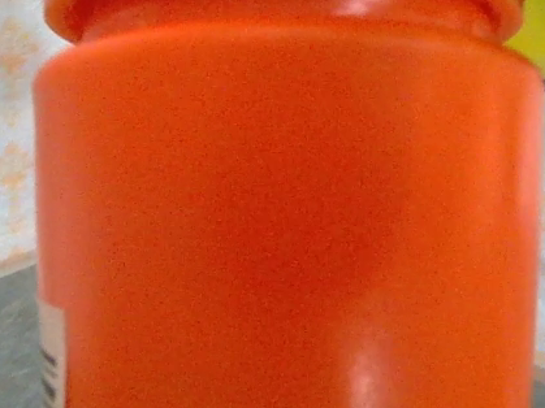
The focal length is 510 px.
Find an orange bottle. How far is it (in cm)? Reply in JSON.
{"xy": [290, 118], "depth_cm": 4.3}
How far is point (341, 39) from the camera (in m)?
0.043
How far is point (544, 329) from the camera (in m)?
0.607
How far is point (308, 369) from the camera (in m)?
0.045
